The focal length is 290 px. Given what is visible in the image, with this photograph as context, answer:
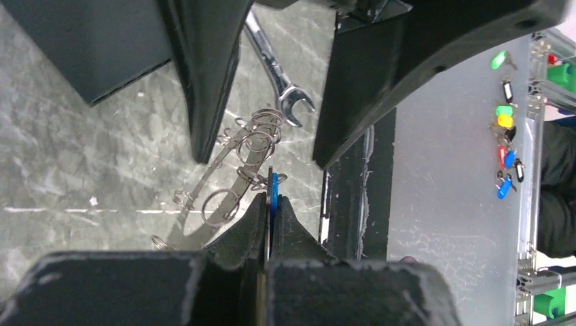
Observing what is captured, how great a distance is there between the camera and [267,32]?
350 millimetres

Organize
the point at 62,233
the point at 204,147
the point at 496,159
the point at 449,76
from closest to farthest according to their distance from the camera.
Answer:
the point at 204,147, the point at 62,233, the point at 449,76, the point at 496,159

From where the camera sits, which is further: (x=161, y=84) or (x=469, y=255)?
(x=469, y=255)

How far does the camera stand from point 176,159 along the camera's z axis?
30.6cm

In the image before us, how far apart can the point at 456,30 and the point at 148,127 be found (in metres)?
0.277

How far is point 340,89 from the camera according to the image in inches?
6.08

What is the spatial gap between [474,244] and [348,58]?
0.543m

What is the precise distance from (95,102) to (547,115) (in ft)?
3.075

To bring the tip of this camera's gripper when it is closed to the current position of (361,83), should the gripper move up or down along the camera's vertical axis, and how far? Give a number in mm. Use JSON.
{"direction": "up", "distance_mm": 57}

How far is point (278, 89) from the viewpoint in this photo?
353 mm

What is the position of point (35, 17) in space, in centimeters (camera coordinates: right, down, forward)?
(-20.3, -11.9, 23.4)

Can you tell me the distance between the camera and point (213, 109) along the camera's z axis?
0.368 feet

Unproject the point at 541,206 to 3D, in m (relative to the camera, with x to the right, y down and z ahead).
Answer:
(0.696, 0.115, 0.795)

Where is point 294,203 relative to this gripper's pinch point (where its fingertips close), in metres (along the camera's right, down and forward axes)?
(0.015, 0.031, 0.221)

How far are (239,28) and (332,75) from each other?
0.084 metres

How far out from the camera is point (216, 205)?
1.068 ft

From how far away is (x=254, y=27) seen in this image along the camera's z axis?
33.9 cm

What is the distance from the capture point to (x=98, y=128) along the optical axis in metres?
0.274

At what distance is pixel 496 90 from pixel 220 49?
25.62 inches

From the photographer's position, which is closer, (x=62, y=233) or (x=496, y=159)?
(x=62, y=233)

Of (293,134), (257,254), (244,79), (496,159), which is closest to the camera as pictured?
(257,254)

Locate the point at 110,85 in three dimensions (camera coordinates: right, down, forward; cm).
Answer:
(-15.7, -7.0, 25.8)

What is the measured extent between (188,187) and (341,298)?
30.3 cm

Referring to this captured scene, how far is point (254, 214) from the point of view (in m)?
0.110

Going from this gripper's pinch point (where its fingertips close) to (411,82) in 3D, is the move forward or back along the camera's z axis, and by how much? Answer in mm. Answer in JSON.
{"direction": "back", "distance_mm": 24}

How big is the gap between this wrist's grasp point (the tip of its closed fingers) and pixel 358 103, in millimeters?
63
